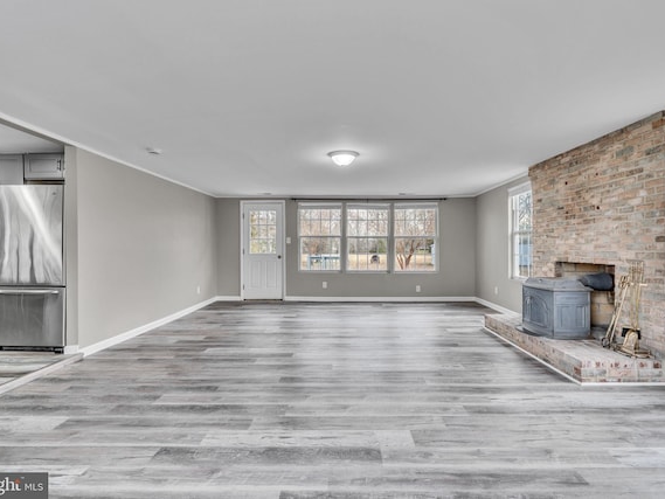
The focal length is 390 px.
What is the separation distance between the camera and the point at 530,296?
183 inches

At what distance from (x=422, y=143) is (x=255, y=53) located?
2.39m

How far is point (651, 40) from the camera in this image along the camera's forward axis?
2.09 m

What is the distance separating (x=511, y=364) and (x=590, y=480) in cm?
200

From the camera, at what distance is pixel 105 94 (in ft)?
9.36

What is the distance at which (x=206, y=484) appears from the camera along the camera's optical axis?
78.9 inches

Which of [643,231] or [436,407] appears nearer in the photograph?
[436,407]

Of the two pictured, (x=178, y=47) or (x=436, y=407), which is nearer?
(x=178, y=47)

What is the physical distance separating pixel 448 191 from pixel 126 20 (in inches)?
261

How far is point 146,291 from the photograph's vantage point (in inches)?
225

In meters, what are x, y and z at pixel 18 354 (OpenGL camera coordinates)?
(-3.45, -1.16, -4.34)

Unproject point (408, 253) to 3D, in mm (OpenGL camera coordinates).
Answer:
(1690, -78, -8541)

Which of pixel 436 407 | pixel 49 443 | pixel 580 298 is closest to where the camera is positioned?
pixel 49 443

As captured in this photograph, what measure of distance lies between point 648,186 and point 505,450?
277 cm

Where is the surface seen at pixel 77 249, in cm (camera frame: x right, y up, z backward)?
(-279, 0, -432)

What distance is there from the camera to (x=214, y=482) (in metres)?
2.02

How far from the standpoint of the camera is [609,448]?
229 centimetres

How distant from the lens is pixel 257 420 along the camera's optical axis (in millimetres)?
2724

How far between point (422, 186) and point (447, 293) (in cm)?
270

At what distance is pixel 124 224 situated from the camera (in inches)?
203

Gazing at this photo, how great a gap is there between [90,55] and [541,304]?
4675mm

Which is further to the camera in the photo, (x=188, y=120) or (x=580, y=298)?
(x=580, y=298)

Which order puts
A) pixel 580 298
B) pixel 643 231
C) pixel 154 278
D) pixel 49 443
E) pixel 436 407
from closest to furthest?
pixel 49 443
pixel 436 407
pixel 643 231
pixel 580 298
pixel 154 278
